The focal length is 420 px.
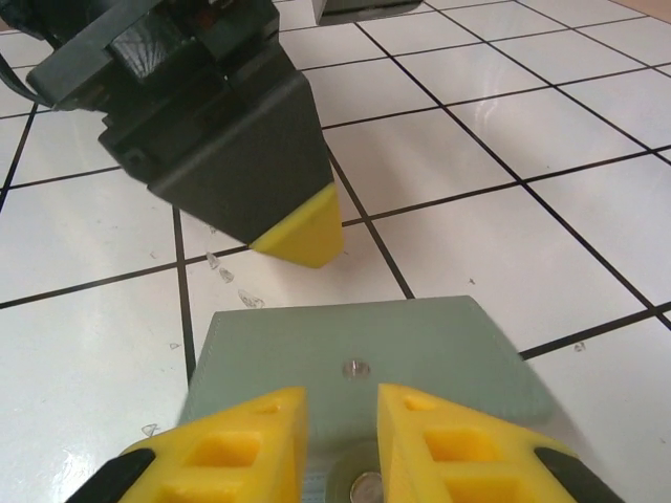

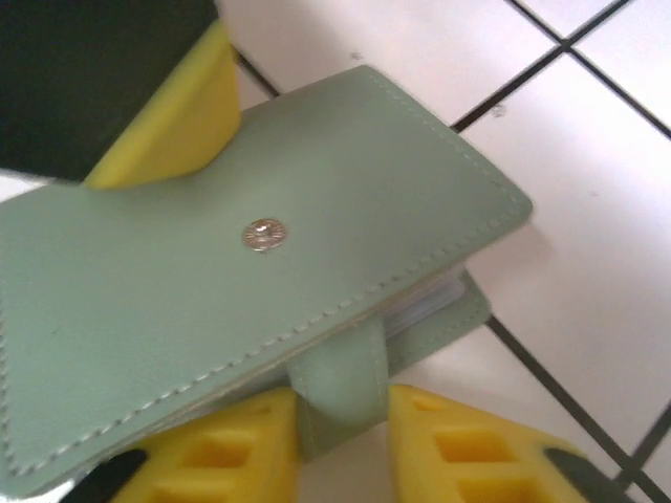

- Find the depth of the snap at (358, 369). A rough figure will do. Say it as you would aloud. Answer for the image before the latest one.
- Thirteen centimetres
